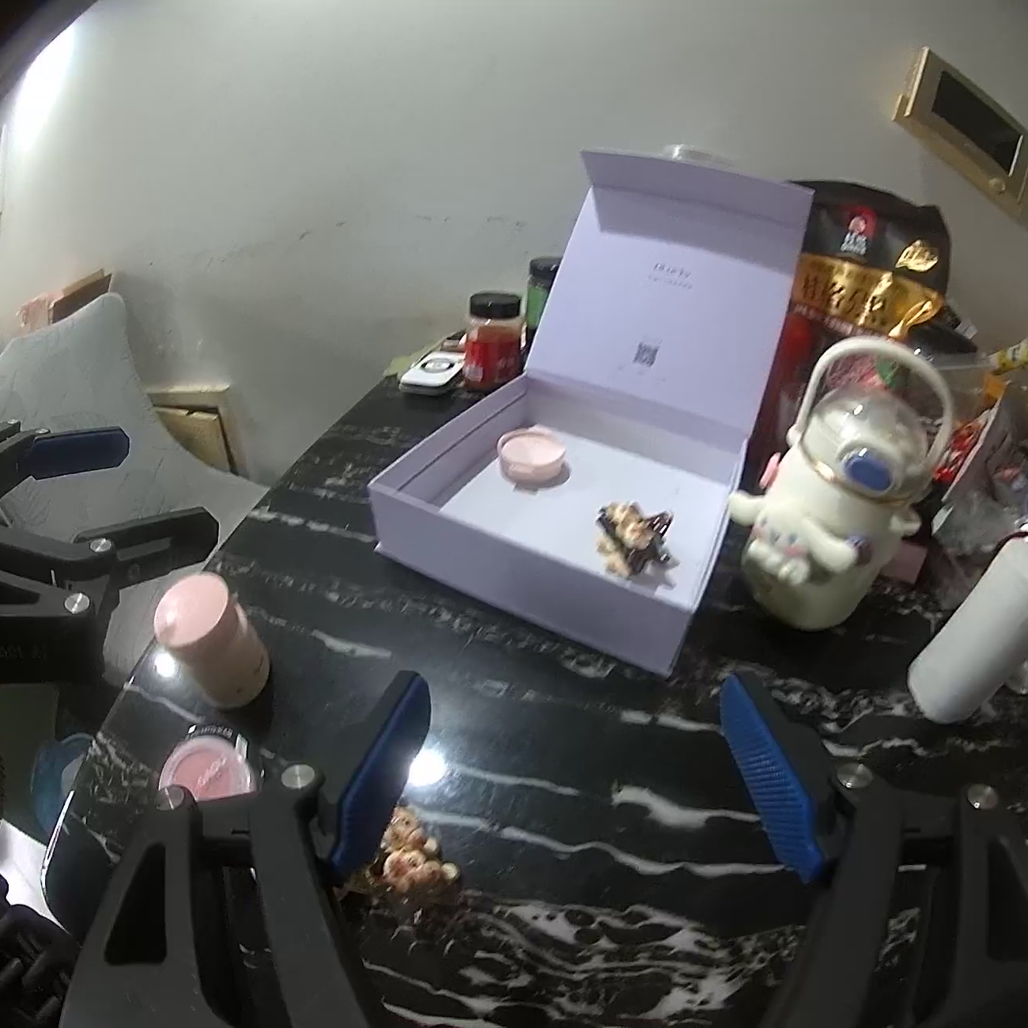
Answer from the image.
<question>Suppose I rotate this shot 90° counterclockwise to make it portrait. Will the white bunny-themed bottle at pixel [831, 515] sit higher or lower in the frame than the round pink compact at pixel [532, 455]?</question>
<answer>Higher.</answer>
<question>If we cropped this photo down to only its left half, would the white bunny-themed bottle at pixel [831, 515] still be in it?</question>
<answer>No.</answer>
